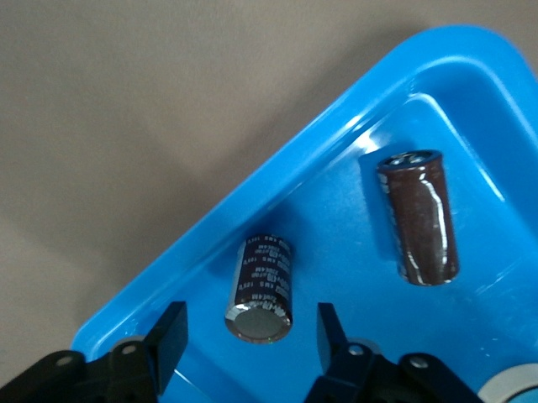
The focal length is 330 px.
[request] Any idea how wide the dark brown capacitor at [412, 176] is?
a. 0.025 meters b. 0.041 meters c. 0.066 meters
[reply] a. 0.025 meters
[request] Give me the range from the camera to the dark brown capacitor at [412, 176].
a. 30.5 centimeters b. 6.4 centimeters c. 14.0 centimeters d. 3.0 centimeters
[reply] c. 14.0 centimeters
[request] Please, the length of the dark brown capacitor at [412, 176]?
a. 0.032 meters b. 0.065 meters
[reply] b. 0.065 meters
